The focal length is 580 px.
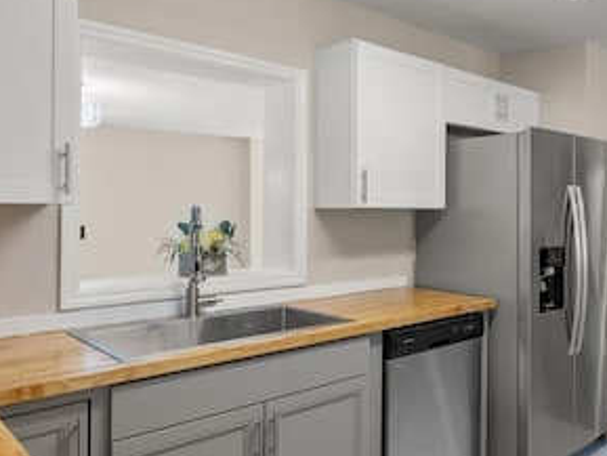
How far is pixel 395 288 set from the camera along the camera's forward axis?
128 inches

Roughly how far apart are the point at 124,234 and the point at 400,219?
4.29 m

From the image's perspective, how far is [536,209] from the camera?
2680mm

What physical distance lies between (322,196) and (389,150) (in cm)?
40

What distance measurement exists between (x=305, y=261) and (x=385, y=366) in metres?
0.75

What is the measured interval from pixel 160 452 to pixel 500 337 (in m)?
1.63

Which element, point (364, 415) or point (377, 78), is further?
point (377, 78)

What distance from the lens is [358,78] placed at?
273 centimetres

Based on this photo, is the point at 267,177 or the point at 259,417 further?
the point at 267,177

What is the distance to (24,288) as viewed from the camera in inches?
91.9

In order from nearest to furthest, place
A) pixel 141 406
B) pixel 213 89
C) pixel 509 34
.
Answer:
1. pixel 141 406
2. pixel 509 34
3. pixel 213 89

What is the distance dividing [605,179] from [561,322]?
0.91m

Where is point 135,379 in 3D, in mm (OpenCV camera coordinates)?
(-449, 432, 1856)

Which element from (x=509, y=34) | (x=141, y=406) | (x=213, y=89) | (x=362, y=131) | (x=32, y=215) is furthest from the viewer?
(x=213, y=89)

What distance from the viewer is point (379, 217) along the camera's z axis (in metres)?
3.22

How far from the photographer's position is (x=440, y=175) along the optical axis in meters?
3.01

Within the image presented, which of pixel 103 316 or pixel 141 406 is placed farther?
pixel 103 316

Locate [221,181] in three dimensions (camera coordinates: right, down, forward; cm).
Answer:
(-88, -56, 741)

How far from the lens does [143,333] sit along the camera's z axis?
98.4 inches

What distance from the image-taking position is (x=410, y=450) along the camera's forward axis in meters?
2.49

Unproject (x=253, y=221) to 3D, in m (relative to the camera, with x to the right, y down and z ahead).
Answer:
(-0.50, -0.08, 7.04)

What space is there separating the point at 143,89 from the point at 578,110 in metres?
3.26

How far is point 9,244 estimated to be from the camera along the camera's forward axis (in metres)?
2.31
